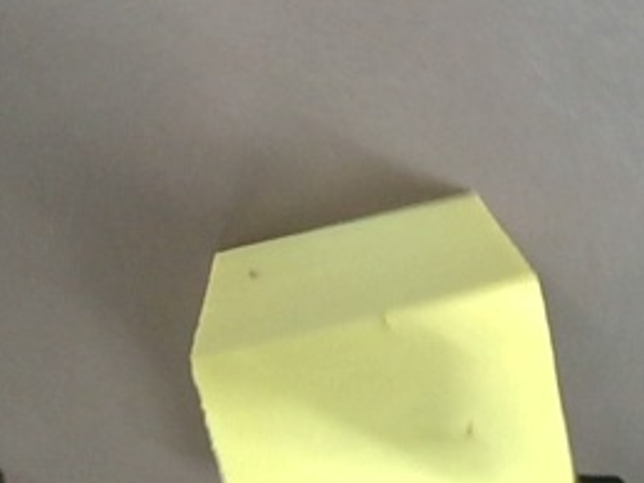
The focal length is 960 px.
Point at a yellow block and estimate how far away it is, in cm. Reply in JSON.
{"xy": [372, 355], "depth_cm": 16.5}
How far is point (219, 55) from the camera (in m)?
0.213
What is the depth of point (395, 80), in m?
0.216
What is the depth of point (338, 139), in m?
0.218
